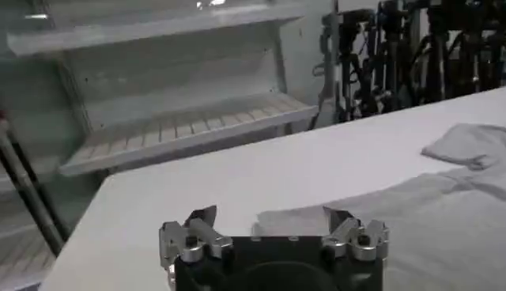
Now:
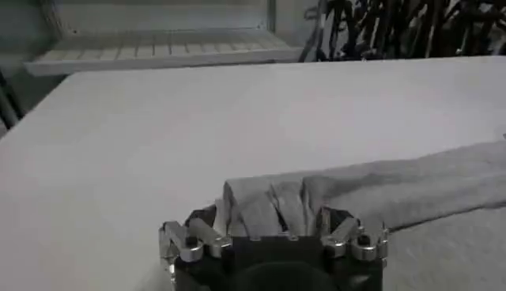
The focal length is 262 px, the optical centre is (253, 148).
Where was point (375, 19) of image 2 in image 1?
[382, 66]
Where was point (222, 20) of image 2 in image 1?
[235, 91]
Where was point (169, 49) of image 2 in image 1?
[191, 128]
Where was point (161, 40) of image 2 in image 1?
[182, 120]
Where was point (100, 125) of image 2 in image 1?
[145, 240]
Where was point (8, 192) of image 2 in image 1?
out of view
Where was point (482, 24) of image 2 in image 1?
[490, 50]
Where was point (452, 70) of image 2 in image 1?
[493, 107]
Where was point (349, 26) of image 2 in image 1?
[360, 77]
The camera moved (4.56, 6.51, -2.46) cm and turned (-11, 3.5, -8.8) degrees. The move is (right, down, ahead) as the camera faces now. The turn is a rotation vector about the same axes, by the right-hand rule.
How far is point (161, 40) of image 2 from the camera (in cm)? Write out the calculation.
Match in image 1: (182, 120)
Lens distortion: small
Corrected for the turn = (182, 120) rotated by (11, -3.5, 8.8) degrees = (170, 54)
Shift in y = 54 - 40 = 14 px
Pixels from centre = 54 - 148 = -94 px
Depth = (focal length * move down - pixels from centre * move ahead) / shift = (262 * 6.51 - (-94) * (-2.46)) / 14 = (1705.62 - 231.24) / 14 = 1474.38 / 14 = 105.3 cm
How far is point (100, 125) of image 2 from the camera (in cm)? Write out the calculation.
Match in image 1: (145, 240)
Lens distortion: small
Corrected for the turn = (145, 240) rotated by (11, -3.5, 8.8) degrees = (122, 170)
Shift in y = 170 - 125 = 45 px
Pixels from centre = 170 - 148 = 22 px
Depth = (focal length * move down - pixels from centre * move ahead) / shift = (262 * 6.51 - 22 * (-2.46)) / 45 = (1705.62 - (-54.12)) / 45 = 1759.74 / 45 = 39.1 cm
